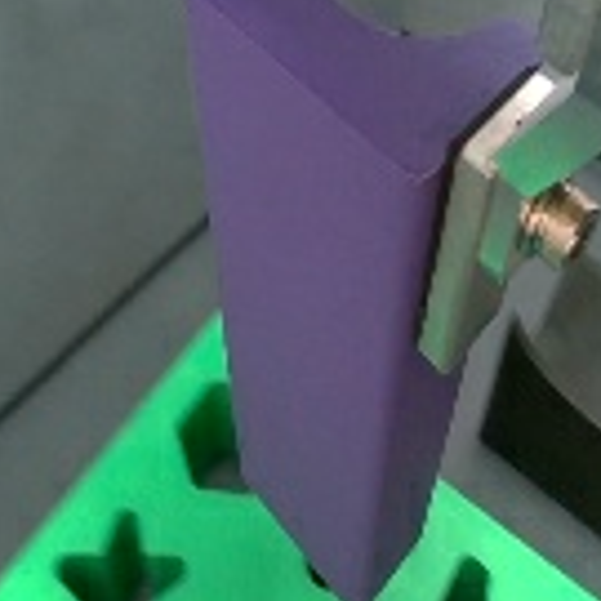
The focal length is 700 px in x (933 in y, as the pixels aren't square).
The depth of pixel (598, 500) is 13.9 in.
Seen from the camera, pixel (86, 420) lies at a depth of 15.5 in.
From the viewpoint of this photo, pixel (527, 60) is 4.8 in away.
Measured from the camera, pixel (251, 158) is 5.7 in away.
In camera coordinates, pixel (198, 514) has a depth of 12.2 in.
